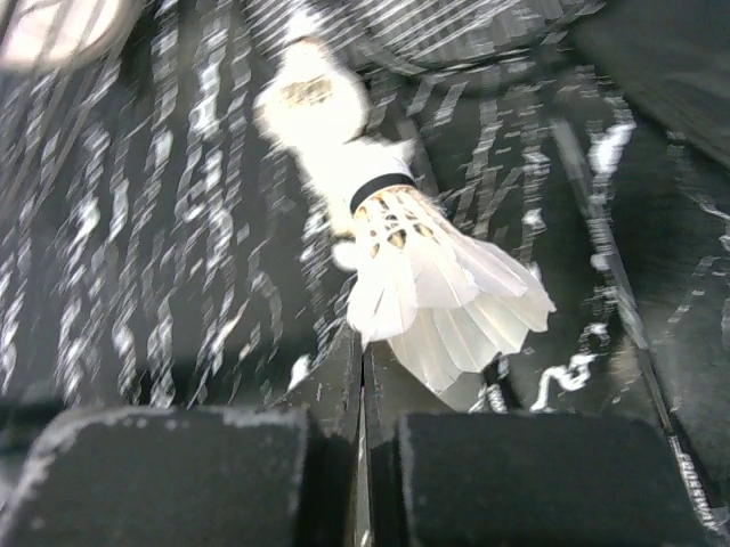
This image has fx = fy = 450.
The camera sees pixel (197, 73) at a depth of 0.397 m.
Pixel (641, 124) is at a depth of 0.235 m.
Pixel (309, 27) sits 0.339 m from the camera.
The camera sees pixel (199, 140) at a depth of 0.393 m.
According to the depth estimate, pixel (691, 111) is 0.223 m from the camera.
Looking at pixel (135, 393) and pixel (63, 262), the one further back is pixel (63, 262).
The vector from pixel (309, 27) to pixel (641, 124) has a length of 0.243 m.
